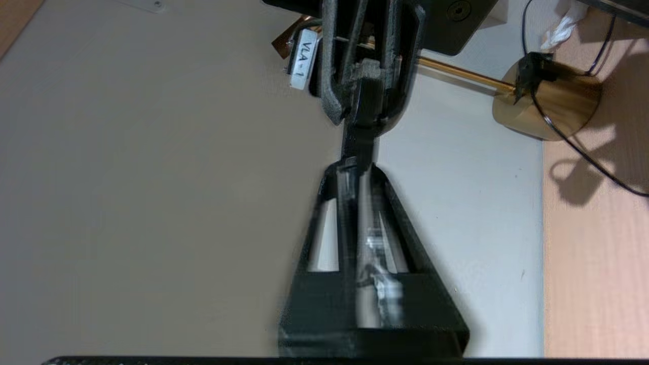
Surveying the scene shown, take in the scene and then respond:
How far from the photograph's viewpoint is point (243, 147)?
46.4 centimetres

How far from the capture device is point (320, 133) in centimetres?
50.2

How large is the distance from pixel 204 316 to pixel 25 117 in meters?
0.34

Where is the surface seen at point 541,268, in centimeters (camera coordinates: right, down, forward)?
(35.9, 13.5, 54.3)

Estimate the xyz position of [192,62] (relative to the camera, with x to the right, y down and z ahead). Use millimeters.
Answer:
(-198, -186, 486)

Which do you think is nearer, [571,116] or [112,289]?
[112,289]

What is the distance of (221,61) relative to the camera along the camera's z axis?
497 millimetres

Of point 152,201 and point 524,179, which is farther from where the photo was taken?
point 524,179

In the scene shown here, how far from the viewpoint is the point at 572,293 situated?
510mm

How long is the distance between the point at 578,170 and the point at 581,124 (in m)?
0.08

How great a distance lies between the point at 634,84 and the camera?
0.49 meters

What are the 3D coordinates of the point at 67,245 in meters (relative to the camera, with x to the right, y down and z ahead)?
(-0.309, 0.069, 0.389)

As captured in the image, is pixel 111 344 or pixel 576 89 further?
pixel 576 89

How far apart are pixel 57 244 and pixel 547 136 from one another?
75.6cm

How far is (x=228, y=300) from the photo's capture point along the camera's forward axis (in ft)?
1.33

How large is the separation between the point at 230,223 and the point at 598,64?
65.8 cm

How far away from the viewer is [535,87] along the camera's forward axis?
0.51 metres

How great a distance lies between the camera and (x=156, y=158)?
1.424ft

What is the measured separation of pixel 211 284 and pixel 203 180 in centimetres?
13.6

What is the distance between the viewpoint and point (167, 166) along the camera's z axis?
1.424ft

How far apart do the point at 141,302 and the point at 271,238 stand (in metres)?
0.17
